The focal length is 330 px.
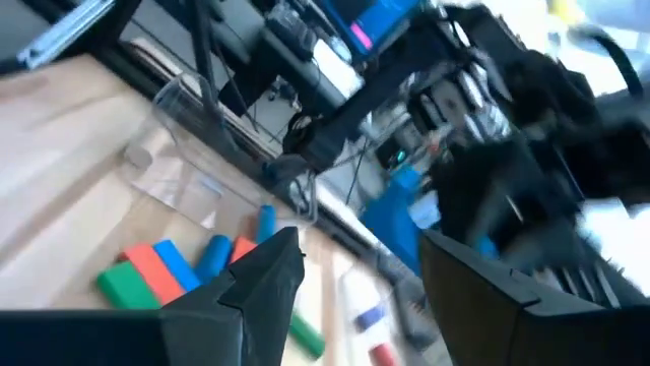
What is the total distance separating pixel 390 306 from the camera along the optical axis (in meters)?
0.703

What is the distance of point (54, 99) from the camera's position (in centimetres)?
39.7

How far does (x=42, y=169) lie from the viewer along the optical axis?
331mm

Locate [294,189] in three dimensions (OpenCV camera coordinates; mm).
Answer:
(-72, 9, 656)

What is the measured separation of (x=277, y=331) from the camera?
0.081 m

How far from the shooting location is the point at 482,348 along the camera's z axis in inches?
2.68

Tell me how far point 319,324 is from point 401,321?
10.67 inches

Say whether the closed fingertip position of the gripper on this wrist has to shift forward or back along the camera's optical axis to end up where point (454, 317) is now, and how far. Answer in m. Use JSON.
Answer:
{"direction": "back", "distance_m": 0.029}

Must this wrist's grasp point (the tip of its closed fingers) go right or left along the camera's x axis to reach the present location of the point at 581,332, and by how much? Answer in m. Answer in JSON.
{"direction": "right", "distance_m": 0.023}

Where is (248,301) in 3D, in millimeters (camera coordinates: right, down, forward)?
(-16, 22, 63)

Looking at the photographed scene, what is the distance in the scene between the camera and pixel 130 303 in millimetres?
298

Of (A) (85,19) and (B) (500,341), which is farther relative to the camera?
(A) (85,19)

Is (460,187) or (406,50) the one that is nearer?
(460,187)

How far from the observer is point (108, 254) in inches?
12.83

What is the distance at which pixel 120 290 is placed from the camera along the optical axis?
0.299m

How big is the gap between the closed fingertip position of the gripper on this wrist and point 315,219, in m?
0.581

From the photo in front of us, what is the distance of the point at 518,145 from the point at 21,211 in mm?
399

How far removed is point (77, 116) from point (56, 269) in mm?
217

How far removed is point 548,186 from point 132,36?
0.708m

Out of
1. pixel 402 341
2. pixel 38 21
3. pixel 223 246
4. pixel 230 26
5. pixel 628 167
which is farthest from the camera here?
pixel 230 26

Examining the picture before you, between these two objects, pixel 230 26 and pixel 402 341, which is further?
pixel 230 26

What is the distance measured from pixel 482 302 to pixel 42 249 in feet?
1.182

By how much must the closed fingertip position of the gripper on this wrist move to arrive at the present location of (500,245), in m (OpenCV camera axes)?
(0.085, 0.015, 0.074)

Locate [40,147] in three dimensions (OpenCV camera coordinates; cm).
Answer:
(-30.7, -3.9, 34.4)

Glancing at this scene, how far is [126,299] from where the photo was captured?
0.297 meters

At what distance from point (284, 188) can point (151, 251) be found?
32.0 centimetres

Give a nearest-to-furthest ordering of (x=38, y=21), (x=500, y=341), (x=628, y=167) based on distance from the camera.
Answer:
(x=500, y=341)
(x=628, y=167)
(x=38, y=21)
